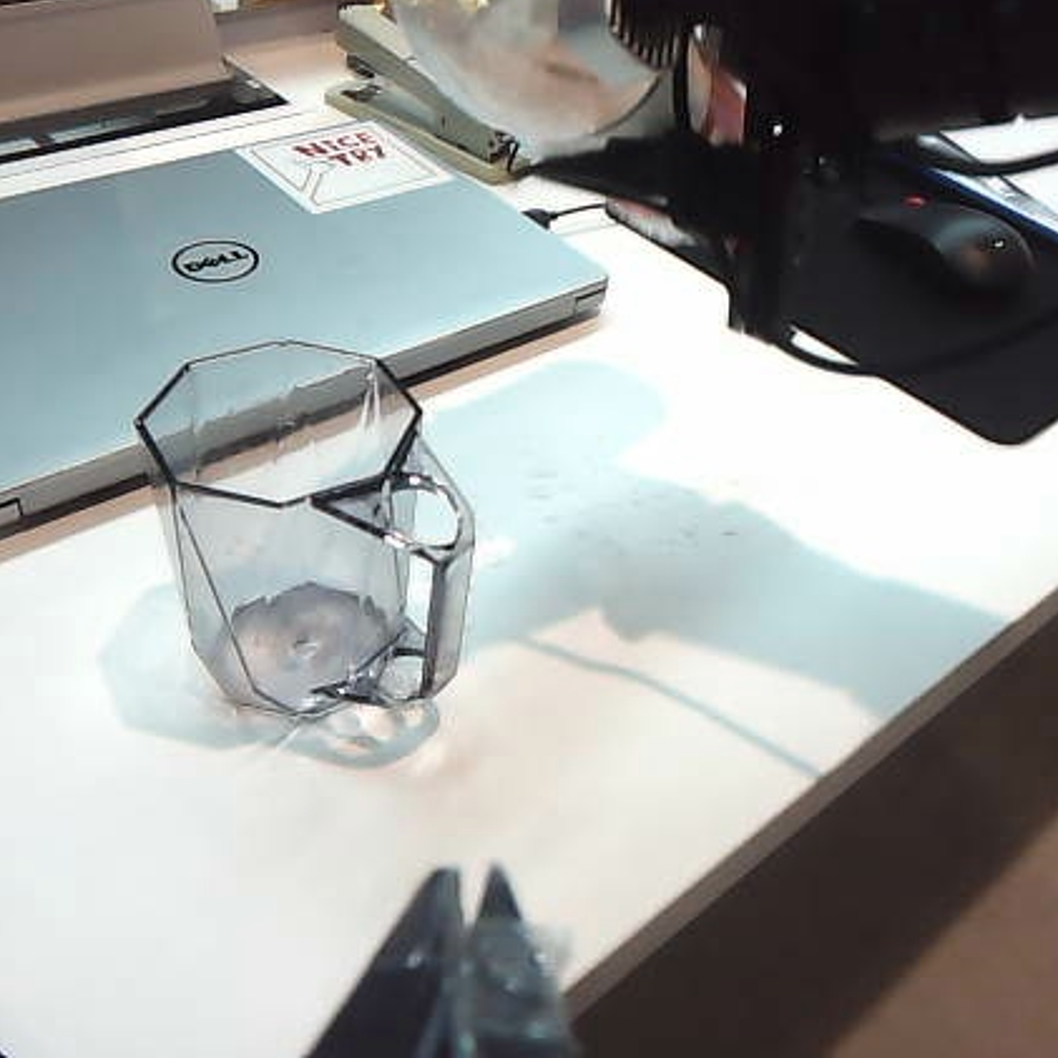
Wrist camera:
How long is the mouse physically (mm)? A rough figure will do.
102 mm.

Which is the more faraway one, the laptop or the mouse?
The mouse.

